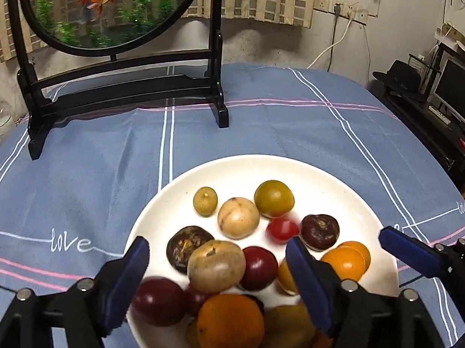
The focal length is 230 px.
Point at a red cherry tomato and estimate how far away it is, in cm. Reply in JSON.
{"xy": [282, 229], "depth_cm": 19.9}
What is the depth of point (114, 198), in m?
0.25
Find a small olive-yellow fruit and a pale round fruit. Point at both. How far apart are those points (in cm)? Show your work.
Small olive-yellow fruit: pixel (205, 201), depth ≈ 22.8 cm
Pale round fruit: pixel (238, 218), depth ≈ 20.8 cm
Difference across the image ≈ 3.4 cm
Depth difference = 22.8 − 20.8 = 2.0 cm
Distance = √(difference across the image² + depth difference²) = √(3.4² + 2.0²) = 3.9 cm
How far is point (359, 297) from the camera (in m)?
0.07
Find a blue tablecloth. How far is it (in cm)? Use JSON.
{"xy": [74, 173], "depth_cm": 27.5}
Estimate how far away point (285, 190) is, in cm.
22.2
